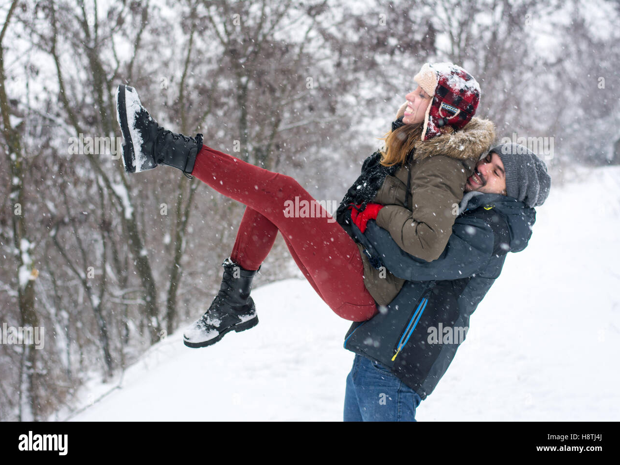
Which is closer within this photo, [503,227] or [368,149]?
[503,227]

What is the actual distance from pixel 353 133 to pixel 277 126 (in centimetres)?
156

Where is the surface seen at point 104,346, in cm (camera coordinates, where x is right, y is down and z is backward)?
(-508, 281, -1058)

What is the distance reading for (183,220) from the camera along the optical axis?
922 cm

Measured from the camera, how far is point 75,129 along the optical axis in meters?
7.95

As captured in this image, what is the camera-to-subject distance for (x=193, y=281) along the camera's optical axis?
12.1 metres

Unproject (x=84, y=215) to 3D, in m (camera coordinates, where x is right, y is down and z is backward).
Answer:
(-4.89, -0.37, -9.26)

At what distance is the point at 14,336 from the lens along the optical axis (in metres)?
9.21

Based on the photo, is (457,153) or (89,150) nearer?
(457,153)

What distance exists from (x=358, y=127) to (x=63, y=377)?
11.1 m

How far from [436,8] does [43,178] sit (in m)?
8.19

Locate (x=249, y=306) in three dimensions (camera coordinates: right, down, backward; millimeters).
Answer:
(-257, 314, -1820)

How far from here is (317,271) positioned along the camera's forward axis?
4.90ft

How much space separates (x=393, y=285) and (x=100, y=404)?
3963 mm

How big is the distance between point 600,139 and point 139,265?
39.5 feet

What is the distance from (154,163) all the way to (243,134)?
710cm

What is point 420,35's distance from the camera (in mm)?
7647

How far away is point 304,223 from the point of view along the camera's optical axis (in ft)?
4.73

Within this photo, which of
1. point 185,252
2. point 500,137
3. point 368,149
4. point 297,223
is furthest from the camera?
point 185,252

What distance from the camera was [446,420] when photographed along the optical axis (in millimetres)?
3105

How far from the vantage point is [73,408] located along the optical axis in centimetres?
785

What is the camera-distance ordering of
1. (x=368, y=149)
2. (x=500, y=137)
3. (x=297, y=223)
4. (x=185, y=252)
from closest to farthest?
(x=297, y=223), (x=500, y=137), (x=368, y=149), (x=185, y=252)

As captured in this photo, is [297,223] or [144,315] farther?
[144,315]
